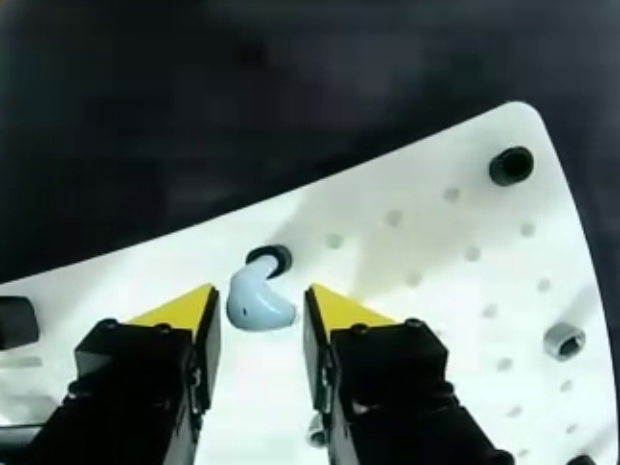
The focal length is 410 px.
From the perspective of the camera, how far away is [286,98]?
141 millimetres

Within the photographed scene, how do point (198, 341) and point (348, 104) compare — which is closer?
point (198, 341)

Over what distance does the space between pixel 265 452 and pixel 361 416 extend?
0.080m

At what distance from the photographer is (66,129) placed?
0.523 feet

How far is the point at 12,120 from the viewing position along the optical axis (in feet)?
0.549

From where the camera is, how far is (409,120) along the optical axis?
133 millimetres

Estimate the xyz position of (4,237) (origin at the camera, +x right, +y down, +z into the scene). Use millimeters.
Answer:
(-154, 11, 166)

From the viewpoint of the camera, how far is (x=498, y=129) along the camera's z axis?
0.395 feet

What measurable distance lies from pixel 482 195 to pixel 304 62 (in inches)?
3.11

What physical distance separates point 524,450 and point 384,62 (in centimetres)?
15.2

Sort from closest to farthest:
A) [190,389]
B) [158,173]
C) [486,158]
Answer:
[190,389] < [486,158] < [158,173]

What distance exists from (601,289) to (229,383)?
0.445 ft

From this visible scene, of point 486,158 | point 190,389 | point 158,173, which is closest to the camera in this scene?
point 190,389

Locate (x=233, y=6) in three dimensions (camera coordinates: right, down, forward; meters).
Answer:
(-0.031, -0.091, 0.145)

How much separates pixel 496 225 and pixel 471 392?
0.056 m

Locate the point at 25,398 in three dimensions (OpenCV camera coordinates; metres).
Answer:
(-0.135, 0.092, 0.154)

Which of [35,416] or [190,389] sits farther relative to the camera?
[35,416]

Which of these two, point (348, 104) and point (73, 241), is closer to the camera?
point (348, 104)

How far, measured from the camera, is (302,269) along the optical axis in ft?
0.431

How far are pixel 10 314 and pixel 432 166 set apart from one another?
0.543 ft

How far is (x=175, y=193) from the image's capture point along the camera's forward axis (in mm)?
148

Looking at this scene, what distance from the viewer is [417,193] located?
125 millimetres

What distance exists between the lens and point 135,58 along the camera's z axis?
0.502 ft
